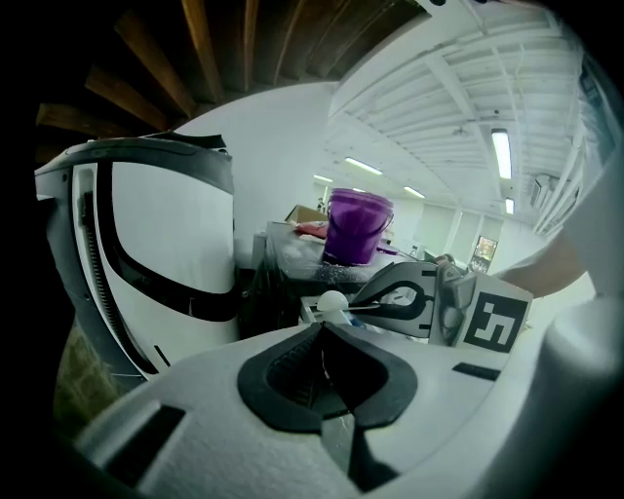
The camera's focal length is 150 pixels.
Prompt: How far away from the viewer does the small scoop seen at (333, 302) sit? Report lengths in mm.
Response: about 190 mm

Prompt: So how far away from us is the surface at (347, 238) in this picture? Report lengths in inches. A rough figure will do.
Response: about 13 in

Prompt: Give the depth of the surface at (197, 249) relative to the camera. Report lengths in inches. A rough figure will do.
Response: about 11 in

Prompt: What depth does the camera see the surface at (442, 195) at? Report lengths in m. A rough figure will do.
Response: about 3.89 m

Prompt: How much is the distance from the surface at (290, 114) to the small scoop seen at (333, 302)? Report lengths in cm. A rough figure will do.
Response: about 177 cm

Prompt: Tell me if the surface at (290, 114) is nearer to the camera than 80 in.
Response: yes

